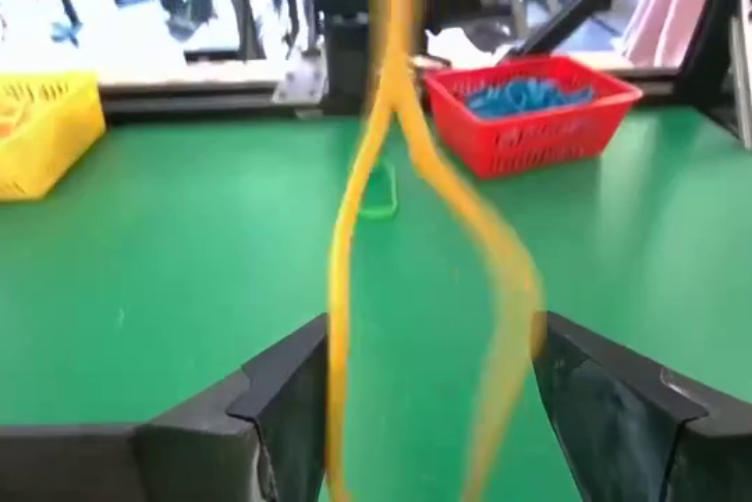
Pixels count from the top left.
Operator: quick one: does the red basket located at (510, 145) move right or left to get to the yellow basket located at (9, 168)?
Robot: left
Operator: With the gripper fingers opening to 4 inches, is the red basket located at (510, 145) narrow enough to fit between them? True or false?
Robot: false
